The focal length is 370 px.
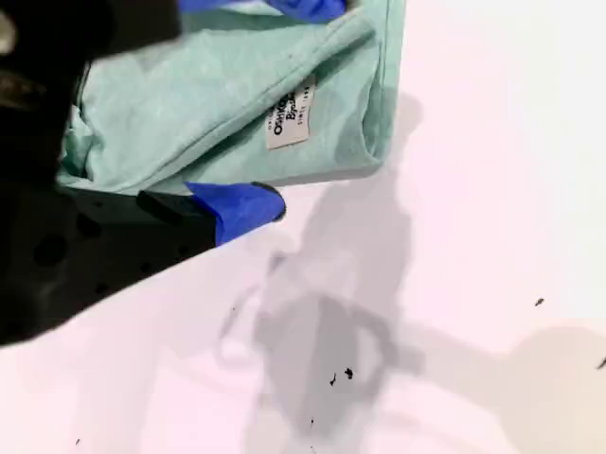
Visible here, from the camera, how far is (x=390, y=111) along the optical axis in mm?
133

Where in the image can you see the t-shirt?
(209,105)

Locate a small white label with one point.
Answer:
(291, 113)
